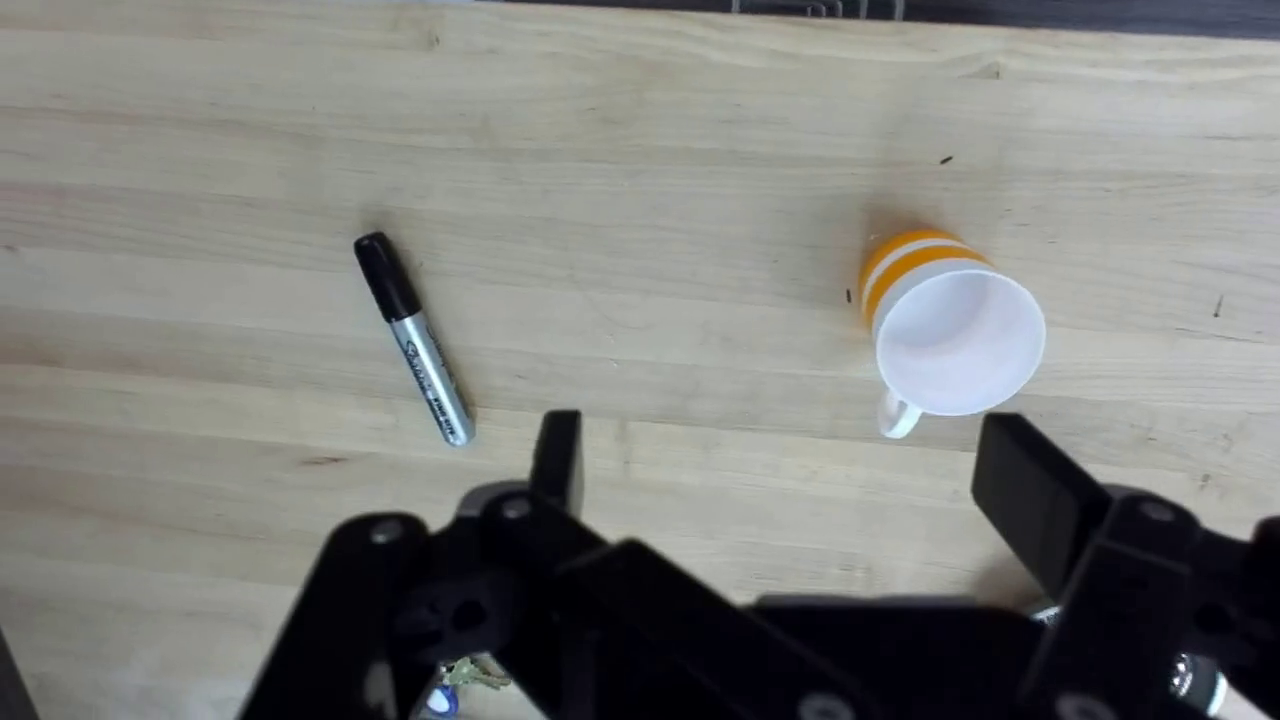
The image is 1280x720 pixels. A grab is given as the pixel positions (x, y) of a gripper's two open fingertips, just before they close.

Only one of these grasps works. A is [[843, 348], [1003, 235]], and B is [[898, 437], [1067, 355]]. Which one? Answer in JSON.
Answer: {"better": "A", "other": "slips"}

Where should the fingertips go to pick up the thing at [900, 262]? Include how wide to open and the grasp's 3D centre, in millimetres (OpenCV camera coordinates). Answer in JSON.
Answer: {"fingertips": [[851, 342], [1014, 264]], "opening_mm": 88, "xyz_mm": [149, -30, 383]}

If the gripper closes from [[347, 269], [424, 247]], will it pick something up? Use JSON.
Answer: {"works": false, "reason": "off_balance"}

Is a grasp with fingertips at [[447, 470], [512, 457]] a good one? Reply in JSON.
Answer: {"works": false, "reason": "misses"}

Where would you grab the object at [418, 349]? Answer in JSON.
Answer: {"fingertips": [[387, 346], [460, 324]]}

